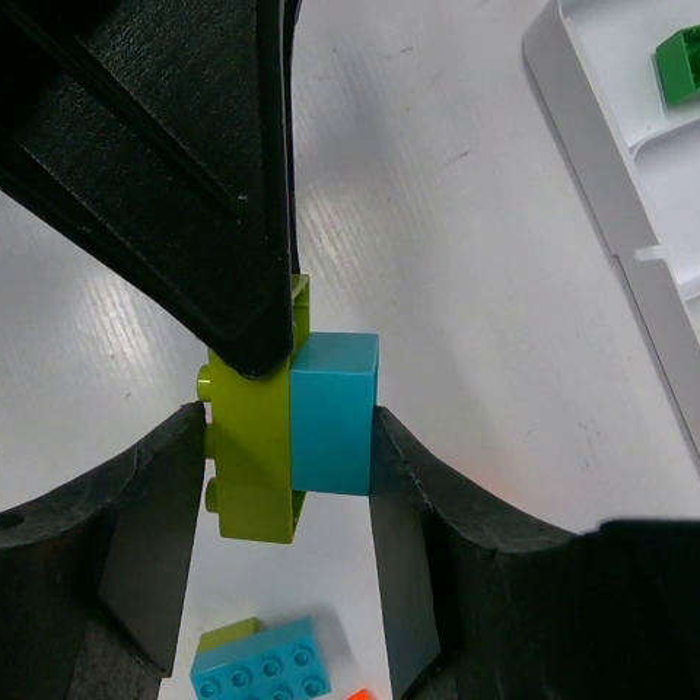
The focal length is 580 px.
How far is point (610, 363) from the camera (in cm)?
31.5
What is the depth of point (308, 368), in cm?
13.1
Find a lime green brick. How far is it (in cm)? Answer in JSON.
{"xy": [254, 467], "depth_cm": 13.8}
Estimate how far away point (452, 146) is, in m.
0.309
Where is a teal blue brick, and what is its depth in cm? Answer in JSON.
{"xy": [334, 411], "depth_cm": 13.1}
